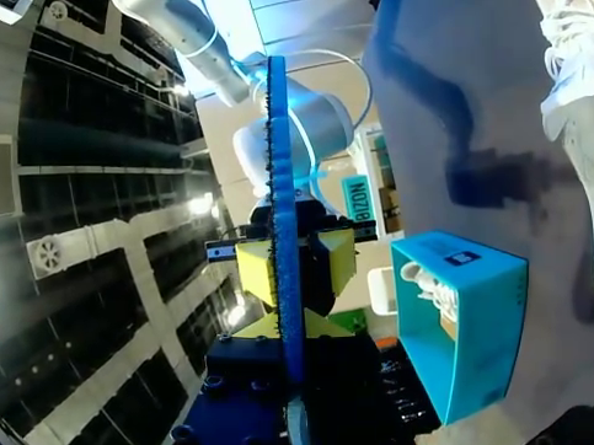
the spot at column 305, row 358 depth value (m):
0.08
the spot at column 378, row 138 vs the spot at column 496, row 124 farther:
spot at column 378, row 138
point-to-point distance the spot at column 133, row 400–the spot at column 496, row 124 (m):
5.69
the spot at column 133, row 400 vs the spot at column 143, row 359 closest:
spot at column 133, row 400
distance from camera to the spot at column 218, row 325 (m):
6.69
